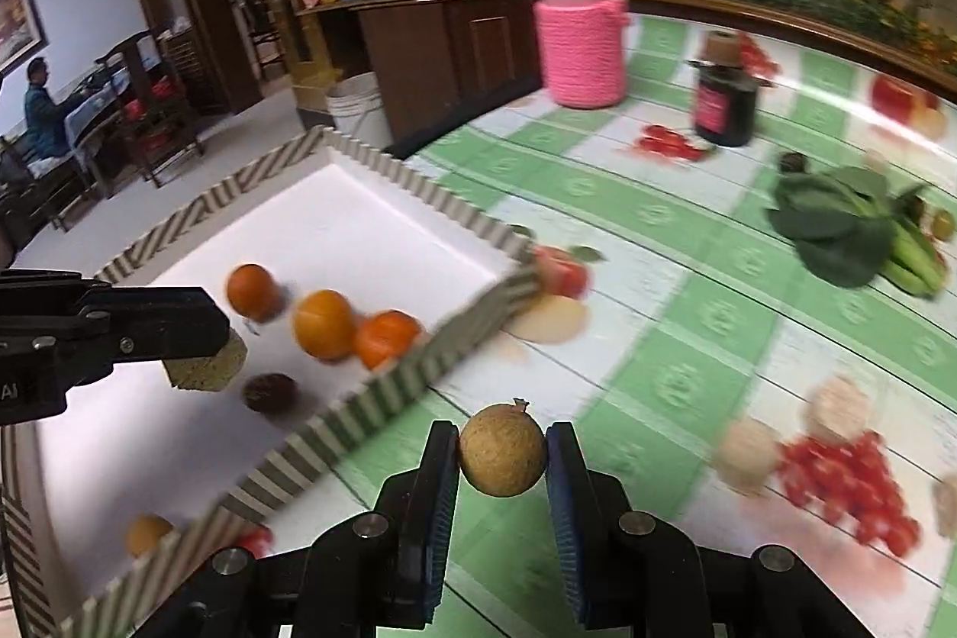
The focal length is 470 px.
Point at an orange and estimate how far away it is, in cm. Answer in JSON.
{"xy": [323, 321], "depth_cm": 21.0}
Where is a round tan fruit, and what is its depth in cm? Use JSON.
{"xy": [501, 438], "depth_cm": 10.9}
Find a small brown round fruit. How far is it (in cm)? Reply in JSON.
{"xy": [144, 535], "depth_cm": 14.5}
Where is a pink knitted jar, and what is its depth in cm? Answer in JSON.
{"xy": [577, 39], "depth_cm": 34.7}
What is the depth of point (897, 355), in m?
0.186
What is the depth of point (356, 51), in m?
1.803
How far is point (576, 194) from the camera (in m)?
0.307
